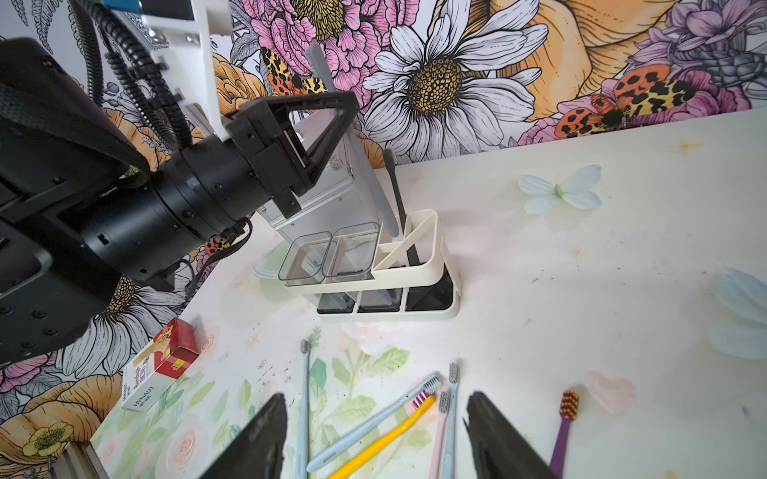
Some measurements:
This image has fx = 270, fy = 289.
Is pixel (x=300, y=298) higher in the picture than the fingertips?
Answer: yes
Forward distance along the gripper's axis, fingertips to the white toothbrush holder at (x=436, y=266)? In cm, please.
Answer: ~18.5 centimeters
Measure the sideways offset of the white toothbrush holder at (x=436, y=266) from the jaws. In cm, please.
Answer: right: 6.1 centimeters
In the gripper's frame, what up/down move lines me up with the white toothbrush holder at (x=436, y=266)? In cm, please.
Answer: down: 5.3 centimeters
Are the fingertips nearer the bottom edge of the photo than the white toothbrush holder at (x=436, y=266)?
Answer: yes
